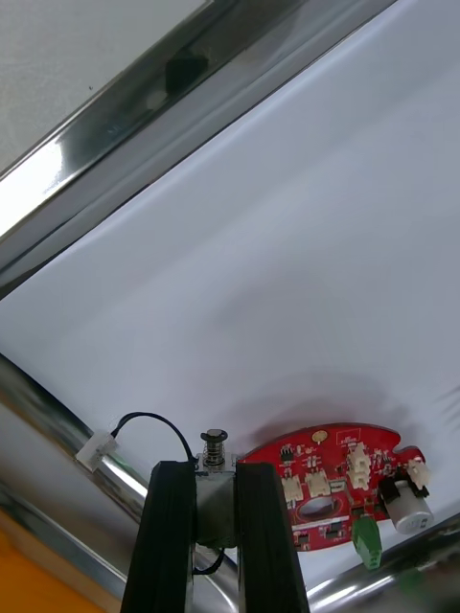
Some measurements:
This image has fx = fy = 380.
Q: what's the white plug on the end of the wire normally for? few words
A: making an electrical connection
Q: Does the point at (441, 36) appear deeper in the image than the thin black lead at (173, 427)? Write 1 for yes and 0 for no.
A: 0
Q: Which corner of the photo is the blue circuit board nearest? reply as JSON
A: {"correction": "the circuit board is red, not blue", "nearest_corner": "bottom right"}
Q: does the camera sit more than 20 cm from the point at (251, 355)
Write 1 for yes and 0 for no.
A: 0
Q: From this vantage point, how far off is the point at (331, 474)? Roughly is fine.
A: 15 cm.
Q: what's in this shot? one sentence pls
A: A gripper with two dark fingers is over a white surface edged by shiny metal bars, holding a small metal part with a spring, next to a populated circuit board.
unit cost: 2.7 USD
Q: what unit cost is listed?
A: The listed unit cost is 2.7 USD.
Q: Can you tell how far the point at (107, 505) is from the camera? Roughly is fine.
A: 16 cm.
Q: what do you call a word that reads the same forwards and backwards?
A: It's called a palindrome.
